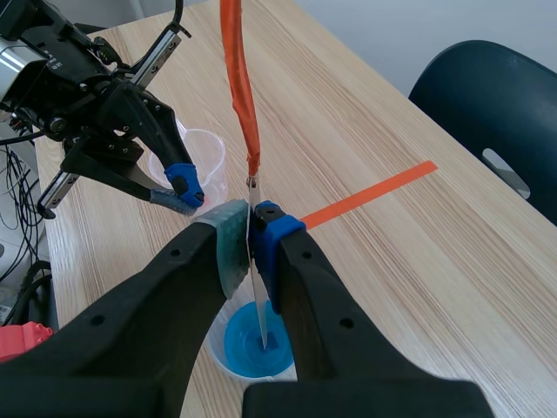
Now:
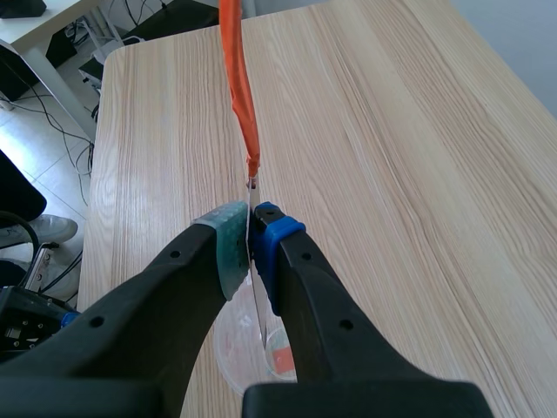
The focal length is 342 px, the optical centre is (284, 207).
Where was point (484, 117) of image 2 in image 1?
[312, 56]
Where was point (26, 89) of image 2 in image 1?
out of view
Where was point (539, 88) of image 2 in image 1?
[372, 54]
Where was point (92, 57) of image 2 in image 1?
out of view
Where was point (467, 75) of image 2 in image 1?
[300, 34]
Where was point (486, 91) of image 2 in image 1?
[312, 41]
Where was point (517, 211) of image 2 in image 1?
[335, 101]
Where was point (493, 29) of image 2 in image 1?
[329, 16]
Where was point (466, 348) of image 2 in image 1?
[312, 171]
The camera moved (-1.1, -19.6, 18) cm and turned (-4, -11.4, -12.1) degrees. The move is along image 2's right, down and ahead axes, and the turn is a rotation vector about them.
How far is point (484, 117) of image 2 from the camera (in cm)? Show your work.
Match in image 1: (312, 56)
Lens distortion: small
Without the rotation = (312, 56) rotated by (4, 11.4, 12.1) degrees = (421, 36)
Parallax in y = 36 - 117 = -81 px
Pixels from centre = 36 - 207 = -171 px
Depth = (focal length × move down - pixels from centre × move ahead) / parallax = (342 × (-19.6) - (-171) × 18) / (-81) = (-6703.2 - (-3078)) / (-81) = -3625.2 / (-81) = 44.8 cm
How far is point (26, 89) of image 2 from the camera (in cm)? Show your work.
Match in image 1: out of view, so can't triangulate
Estimated depth ≈ 170.1 cm
